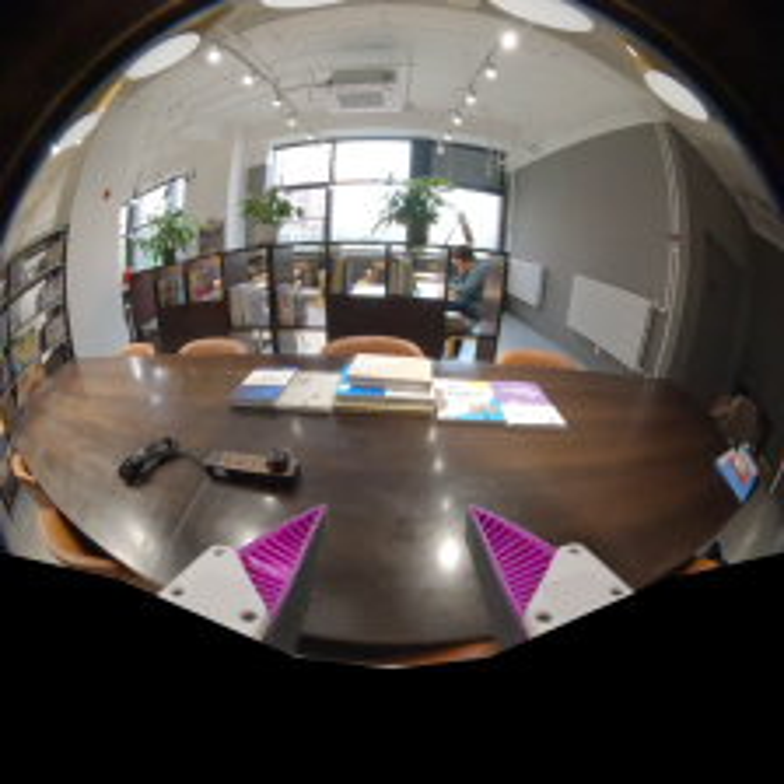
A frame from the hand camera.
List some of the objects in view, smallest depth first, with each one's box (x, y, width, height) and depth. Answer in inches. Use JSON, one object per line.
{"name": "power strip", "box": [203, 452, 98, 34], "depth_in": 22.5}
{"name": "book", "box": [346, 354, 88, 38], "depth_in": 35.2}
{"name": "book", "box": [490, 382, 77, 48], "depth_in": 35.3}
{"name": "book", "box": [231, 368, 67, 38], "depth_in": 35.5}
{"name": "book", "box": [434, 378, 70, 46], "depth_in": 35.8}
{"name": "book", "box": [273, 371, 67, 42], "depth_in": 36.0}
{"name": "brown chair", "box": [322, 336, 102, 21], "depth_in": 49.7}
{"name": "brown chair", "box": [178, 340, 70, 17], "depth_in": 49.9}
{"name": "brown chair", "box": [497, 350, 81, 21], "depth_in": 50.3}
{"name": "green potted plant", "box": [374, 175, 81, 70], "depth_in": 67.6}
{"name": "green potted plant", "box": [140, 210, 63, 56], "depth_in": 69.4}
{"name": "green potted plant", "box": [242, 186, 62, 56], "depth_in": 73.7}
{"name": "white radiator", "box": [567, 276, 87, 95], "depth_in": 101.5}
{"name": "white radiator", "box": [508, 259, 38, 49], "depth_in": 190.3}

